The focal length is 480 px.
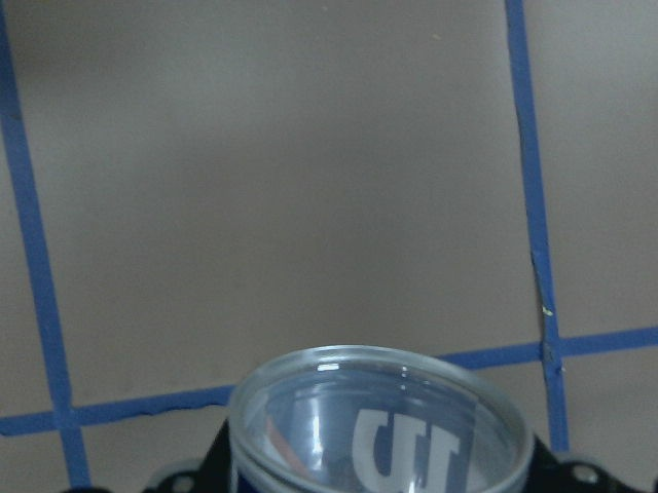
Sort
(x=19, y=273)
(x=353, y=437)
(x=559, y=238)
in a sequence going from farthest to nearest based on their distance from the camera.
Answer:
1. (x=559, y=238)
2. (x=19, y=273)
3. (x=353, y=437)

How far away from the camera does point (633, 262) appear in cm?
24.5

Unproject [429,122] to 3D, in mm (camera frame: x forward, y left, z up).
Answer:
(230, -48, 61)

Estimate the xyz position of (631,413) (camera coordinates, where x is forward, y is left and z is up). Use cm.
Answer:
(25.0, -15.9, -8.7)

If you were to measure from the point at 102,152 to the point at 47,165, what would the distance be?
0.98 inches

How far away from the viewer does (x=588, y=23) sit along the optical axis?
9.20 inches

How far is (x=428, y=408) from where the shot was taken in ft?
0.562

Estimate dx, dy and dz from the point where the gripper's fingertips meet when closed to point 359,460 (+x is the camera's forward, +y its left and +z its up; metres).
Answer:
(0.009, 0.002, -0.018)

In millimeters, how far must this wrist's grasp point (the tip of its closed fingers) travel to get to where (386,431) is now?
16

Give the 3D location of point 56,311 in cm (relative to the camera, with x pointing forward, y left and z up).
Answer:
(22.0, 12.7, -2.9)

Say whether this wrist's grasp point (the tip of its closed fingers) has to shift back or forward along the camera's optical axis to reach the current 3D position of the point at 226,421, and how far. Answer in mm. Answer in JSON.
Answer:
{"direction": "back", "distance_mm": 23}

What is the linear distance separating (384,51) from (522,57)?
69mm

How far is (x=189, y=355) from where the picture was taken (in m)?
0.227

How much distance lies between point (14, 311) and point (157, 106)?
0.378 ft

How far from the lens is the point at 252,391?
187 millimetres

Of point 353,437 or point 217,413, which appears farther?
point 217,413

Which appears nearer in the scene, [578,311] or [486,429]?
[486,429]

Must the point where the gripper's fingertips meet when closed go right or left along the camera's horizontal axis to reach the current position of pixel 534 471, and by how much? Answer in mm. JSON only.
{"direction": "right", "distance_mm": 36}

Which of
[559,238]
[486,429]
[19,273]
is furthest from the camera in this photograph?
[559,238]

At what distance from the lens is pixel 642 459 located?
0.253 m

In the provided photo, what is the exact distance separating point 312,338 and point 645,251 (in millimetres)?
176

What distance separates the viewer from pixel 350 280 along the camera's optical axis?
0.232 meters

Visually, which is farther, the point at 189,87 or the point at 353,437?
the point at 189,87

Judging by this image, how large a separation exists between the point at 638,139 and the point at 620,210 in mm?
37

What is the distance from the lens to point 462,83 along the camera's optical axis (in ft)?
0.755

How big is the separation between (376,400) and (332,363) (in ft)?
0.078

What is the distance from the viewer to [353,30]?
0.224 meters
